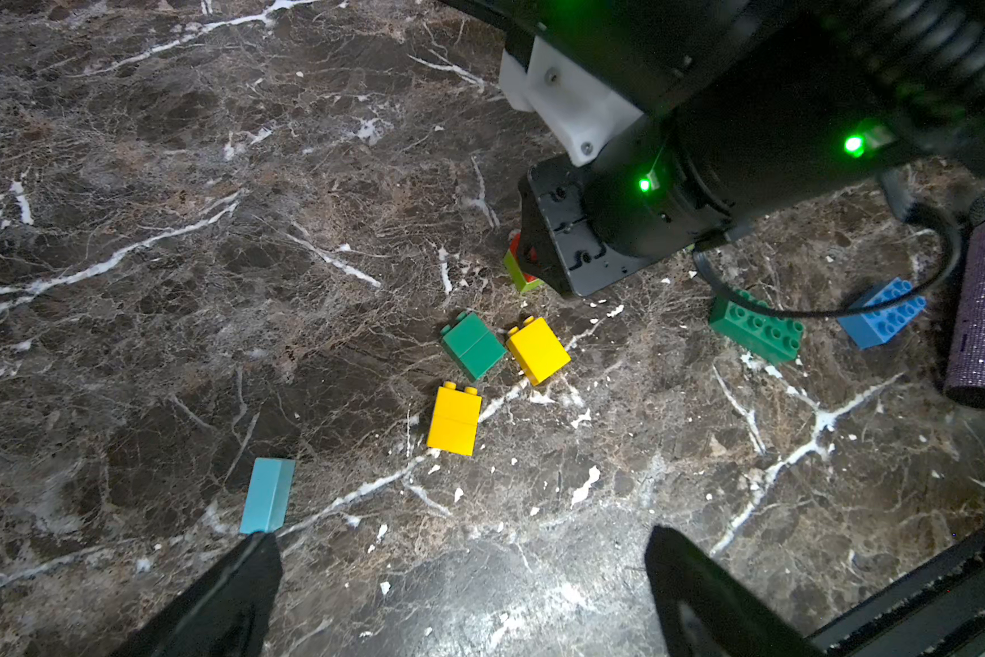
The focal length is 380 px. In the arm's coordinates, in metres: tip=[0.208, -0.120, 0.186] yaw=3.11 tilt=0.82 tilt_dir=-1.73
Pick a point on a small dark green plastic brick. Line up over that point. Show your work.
Small dark green plastic brick: pixel (770, 335)
Spot straight below the gripper: (424, 499)
Offset right in the image ≈ 0.276 m
Offset up in the image ≈ 0.113 m
Image right, in the arm's axes = (cos(yaw), sin(yaw)) = (cos(3.11), sin(3.11)) = (-1.000, 0.032)
Image up, in the arm's axes = (-sin(yaw), cos(yaw)) = (-0.032, -1.000)
Move = offset right · image right + offset up · image up = 0.276 · (-1.000, 0.032) + 0.113 · (-0.032, -1.000) = (-0.280, -0.104) m
New position = tip + move = (0.208, -0.120) + (-0.280, -0.104) = (-0.072, -0.224) m
Distance to move = √((-0.280)² + (-0.104)²) = 0.299 m
Already lined up (within 0.02 m)? 0.299 ≥ 0.02, so no
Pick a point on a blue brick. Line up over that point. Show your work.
Blue brick: pixel (872, 329)
Spot straight below the gripper: (424, 499)
Offset right in the image ≈ 0.378 m
Offset up in the image ≈ 0.122 m
Image right, in the arm's axes = (cos(yaw), sin(yaw)) = (cos(3.11), sin(3.11)) = (-1.000, 0.032)
Image up, in the arm's axes = (-sin(yaw), cos(yaw)) = (-0.032, -1.000)
Move = offset right · image right + offset up · image up = 0.378 · (-1.000, 0.032) + 0.122 · (-0.032, -1.000) = (-0.382, -0.110) m
New position = tip + move = (0.208, -0.120) + (-0.382, -0.110) = (-0.174, -0.230) m
Distance to move = √((-0.382)² + (-0.110)²) = 0.398 m
Already lined up (within 0.02 m)? 0.398 ≥ 0.02, so no
